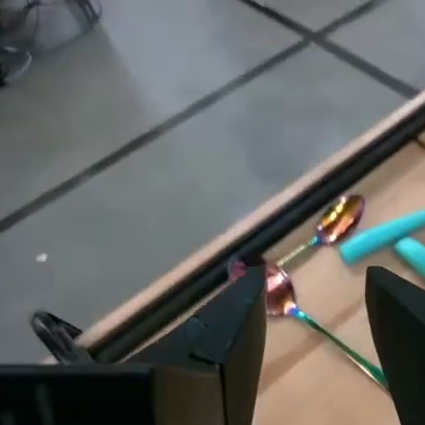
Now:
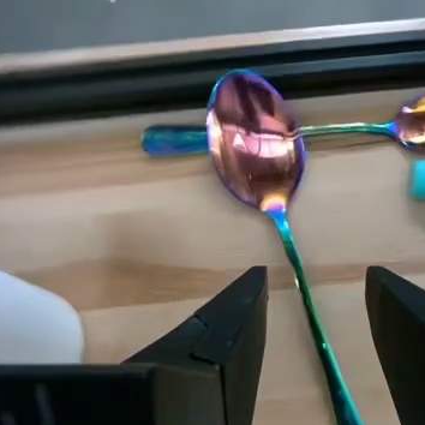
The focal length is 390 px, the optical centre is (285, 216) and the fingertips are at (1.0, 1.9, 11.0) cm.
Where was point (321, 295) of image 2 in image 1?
[339, 333]
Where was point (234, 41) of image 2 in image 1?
[225, 241]
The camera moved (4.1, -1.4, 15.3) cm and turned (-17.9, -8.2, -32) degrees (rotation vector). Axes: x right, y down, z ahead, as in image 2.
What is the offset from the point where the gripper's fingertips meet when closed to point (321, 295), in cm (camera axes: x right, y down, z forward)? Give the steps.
In image 1: (339, 333)
Lens distortion: small
With the camera's turn undone = (339, 333) rotated by (17.9, 8.2, 32) degrees = (354, 240)
Parallax in y = 240 - 295 = -55 px
Pixels from centre = 240 - 216 = 24 px
Depth = (focal length · move down - pixels from centre · move ahead) / parallax = (390 · (-1.4) - 24 · 15.3) / (-55) = (-546 - 367.2) / (-55) = -913.2 / (-55) = 16.6 cm
Right of the camera = (x - centre x) · depth / focal length = (321 - 285) · 16.6 / 390 = 1.5 cm
Down from the camera = (y - centre y) · depth / focal length = (295 - 216) · 16.6 / 390 = 3.4 cm
From the fingertips = (right, down, depth) - fingertips = (1.5, 3.4, 16.6) - (1.0, 1.9, 11.0) = (0.5, 1.5, 5.6) cm
If I closed now, would that point be between the fingertips? no
